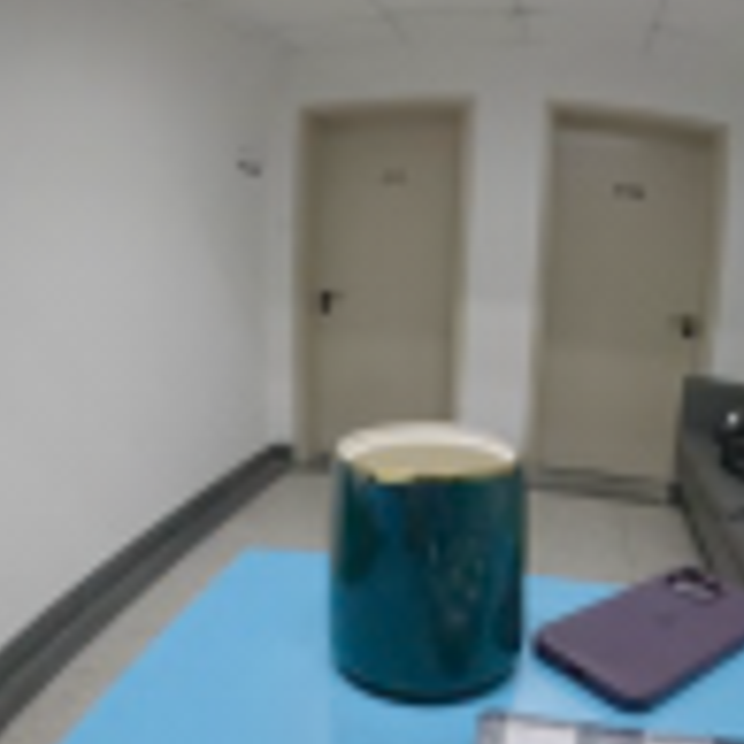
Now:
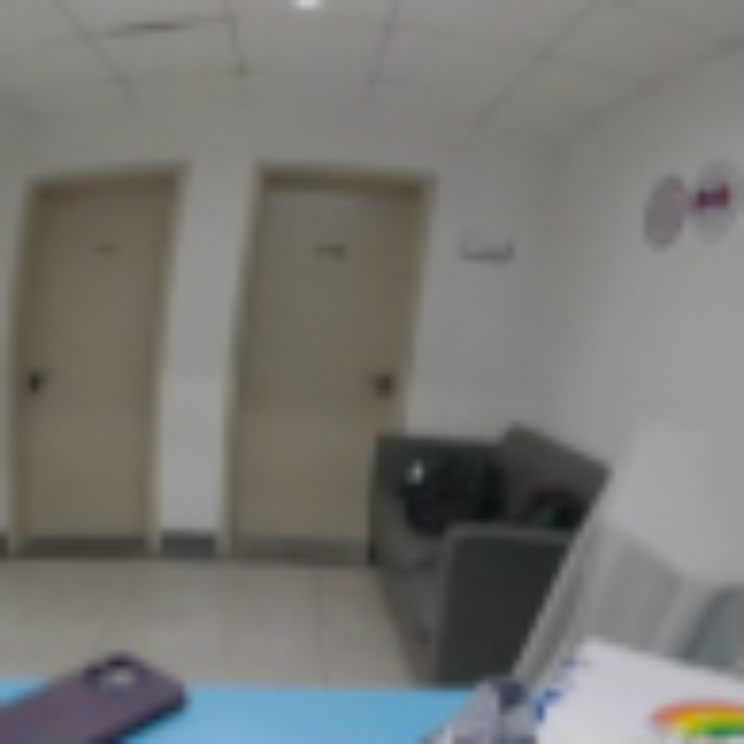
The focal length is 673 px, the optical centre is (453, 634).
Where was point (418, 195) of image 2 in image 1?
[712, 143]
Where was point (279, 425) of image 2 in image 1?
[584, 360]
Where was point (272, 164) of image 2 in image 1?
[562, 104]
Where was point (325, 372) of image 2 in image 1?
[630, 310]
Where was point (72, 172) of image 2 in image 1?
[349, 101]
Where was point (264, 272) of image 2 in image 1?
[565, 207]
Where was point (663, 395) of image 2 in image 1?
out of view
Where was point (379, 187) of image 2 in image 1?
[673, 133]
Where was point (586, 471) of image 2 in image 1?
out of view
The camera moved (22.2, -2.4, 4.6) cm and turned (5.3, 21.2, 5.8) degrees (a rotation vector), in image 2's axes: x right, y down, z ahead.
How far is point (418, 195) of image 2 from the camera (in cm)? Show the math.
Same point in image 1: (712, 143)
Lens distortion: too large to triangulate
Depth by eye ≈ 308.1 cm
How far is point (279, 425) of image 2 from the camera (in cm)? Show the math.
Same point in image 1: (584, 360)
Lens distortion: too large to triangulate
Depth by eye ≈ 344.2 cm
